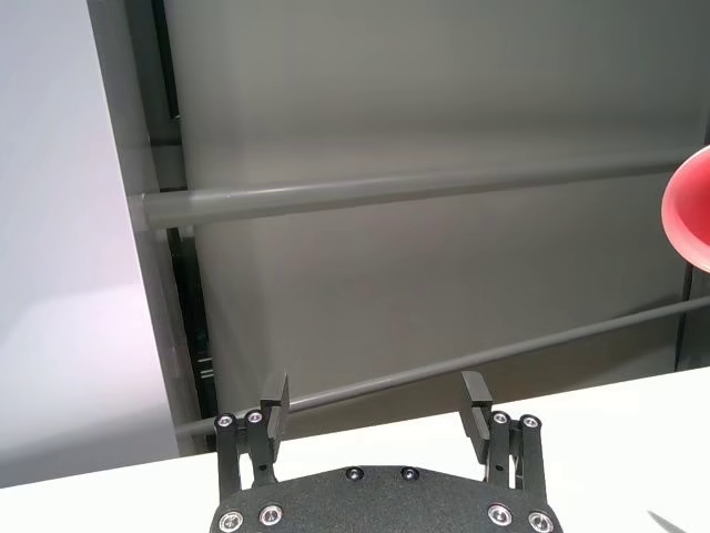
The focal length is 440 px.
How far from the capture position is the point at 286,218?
2.736ft

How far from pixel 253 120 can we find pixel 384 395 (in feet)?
2.158

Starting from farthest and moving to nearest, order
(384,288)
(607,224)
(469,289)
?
(607,224) > (469,289) > (384,288)

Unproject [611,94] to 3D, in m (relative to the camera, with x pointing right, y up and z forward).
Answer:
(0.622, 0.408, 1.027)

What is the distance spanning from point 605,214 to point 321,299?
2.518ft

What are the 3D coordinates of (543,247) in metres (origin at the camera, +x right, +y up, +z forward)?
(0.469, 0.046, 1.060)

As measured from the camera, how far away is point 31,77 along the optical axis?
370mm

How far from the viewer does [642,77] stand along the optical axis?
1.043 metres

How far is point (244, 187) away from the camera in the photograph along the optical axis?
0.603 metres

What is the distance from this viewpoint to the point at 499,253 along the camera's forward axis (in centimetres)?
102.1

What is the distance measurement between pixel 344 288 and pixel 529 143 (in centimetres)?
53.7

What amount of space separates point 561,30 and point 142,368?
1.041m

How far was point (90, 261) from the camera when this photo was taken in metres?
0.421

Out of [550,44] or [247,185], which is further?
[550,44]

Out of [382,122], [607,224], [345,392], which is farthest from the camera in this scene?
[607,224]

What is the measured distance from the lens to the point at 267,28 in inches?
29.56

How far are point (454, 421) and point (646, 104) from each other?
1.031m

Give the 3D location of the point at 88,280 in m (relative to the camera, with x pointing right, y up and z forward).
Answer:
(-0.259, -0.014, 0.424)

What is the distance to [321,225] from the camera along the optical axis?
858mm

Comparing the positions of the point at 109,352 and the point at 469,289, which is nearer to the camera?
the point at 109,352

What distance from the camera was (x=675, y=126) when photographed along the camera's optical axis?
111.7cm

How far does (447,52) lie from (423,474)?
0.908 m

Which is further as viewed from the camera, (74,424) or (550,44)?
(550,44)
